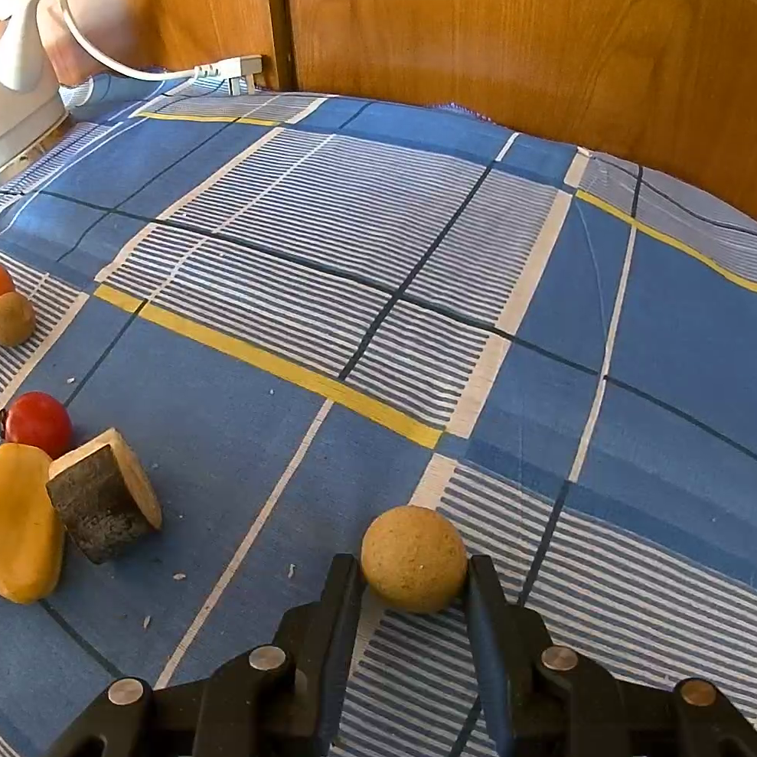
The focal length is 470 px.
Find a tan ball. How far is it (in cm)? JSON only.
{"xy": [413, 558], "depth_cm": 10.8}
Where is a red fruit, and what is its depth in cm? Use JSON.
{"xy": [38, 422], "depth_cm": 12.0}
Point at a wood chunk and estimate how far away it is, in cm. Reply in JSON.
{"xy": [106, 495], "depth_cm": 10.3}
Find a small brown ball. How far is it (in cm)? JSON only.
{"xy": [11, 319], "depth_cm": 14.4}
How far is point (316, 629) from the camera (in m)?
0.09
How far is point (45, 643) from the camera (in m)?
0.10
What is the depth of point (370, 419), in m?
0.14
